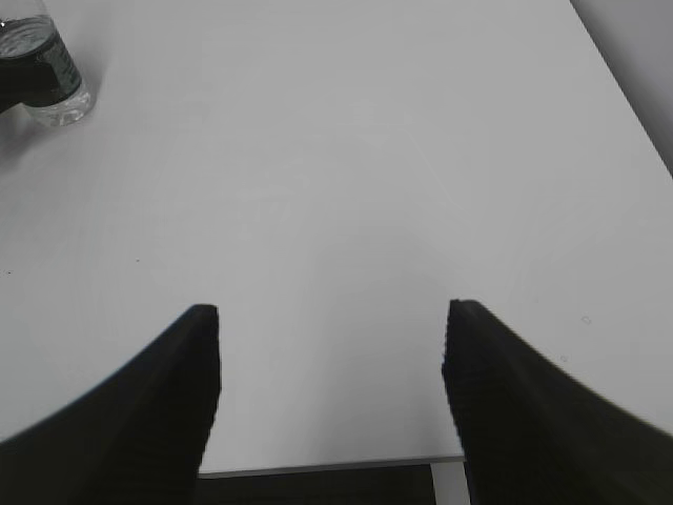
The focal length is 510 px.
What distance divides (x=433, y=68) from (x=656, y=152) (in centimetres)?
22.6

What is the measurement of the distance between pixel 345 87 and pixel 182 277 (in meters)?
0.259

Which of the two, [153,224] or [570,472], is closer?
[570,472]

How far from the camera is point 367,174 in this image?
461mm

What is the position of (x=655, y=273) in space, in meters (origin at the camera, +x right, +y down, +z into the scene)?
(0.244, 0.030, 0.400)

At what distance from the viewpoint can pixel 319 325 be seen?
37.5 cm

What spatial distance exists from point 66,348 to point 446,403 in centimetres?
26.5

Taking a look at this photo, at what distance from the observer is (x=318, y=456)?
0.324 m

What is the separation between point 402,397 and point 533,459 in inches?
11.09

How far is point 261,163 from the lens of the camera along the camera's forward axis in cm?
46.9

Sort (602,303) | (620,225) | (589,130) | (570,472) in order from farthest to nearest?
1. (589,130)
2. (620,225)
3. (602,303)
4. (570,472)

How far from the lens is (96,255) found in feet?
1.350

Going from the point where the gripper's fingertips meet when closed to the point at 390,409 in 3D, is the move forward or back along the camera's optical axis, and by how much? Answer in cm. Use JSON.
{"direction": "forward", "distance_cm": 21.9}

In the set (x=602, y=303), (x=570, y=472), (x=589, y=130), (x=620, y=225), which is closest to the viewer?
(x=570, y=472)

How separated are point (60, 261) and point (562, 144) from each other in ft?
1.455

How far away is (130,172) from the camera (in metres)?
0.463

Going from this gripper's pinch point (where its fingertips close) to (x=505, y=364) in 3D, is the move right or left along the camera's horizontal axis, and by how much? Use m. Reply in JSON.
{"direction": "right", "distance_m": 0.030}

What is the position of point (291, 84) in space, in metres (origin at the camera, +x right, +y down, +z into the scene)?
(-0.048, -0.153, 0.533)

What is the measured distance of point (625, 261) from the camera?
0.406 meters

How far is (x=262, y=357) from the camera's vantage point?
0.361 metres

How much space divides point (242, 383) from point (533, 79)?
415 millimetres

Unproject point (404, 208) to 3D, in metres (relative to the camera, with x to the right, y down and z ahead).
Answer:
(0.056, -0.021, 0.438)

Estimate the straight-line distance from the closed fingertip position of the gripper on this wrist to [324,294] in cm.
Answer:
27.0

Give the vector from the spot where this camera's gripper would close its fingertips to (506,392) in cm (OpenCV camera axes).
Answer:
(2.9, 0.1, -3.6)

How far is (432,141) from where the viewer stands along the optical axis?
0.484 metres

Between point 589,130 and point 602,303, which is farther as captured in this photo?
point 589,130

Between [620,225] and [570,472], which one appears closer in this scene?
[570,472]
